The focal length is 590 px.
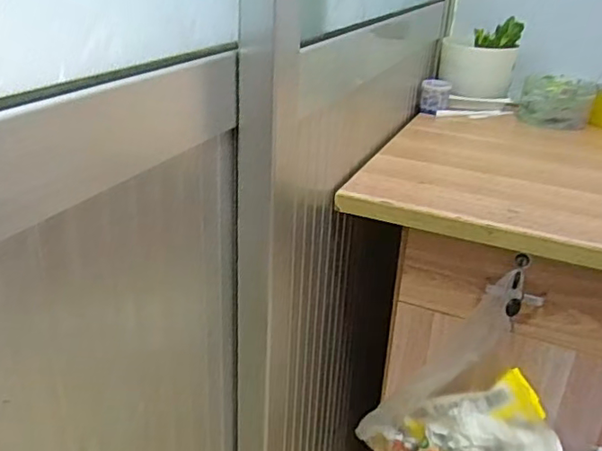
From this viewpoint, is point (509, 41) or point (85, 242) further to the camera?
point (509, 41)

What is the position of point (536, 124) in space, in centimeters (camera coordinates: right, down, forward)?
(40.5, -17.4, 101.5)

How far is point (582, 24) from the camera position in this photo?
3.825 feet

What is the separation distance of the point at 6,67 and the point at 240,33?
0.224m

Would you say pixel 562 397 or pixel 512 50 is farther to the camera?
pixel 512 50

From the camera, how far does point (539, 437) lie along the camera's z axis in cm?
70.9

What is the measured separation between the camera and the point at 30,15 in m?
0.309

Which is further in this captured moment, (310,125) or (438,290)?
(438,290)

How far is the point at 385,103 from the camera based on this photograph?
2.892 ft

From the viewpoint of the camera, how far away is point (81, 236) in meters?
0.374

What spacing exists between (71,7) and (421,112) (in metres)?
0.795

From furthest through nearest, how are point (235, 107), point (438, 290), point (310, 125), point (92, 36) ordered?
point (438, 290) > point (310, 125) > point (235, 107) > point (92, 36)

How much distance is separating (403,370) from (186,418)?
0.355 m

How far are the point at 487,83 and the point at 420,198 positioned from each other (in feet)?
1.508

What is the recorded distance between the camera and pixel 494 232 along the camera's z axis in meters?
0.640

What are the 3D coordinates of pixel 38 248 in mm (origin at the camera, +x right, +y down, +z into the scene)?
(-152, 13, 341)

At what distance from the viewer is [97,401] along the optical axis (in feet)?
1.395

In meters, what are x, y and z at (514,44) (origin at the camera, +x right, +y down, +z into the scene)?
(0.379, -0.321, 1.048)

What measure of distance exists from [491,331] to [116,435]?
1.444 ft

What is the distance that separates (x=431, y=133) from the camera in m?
0.950

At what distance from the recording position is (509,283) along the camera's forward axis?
67.4cm

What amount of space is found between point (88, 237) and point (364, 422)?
564 millimetres

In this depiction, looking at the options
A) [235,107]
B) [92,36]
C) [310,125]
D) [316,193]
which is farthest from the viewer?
[316,193]
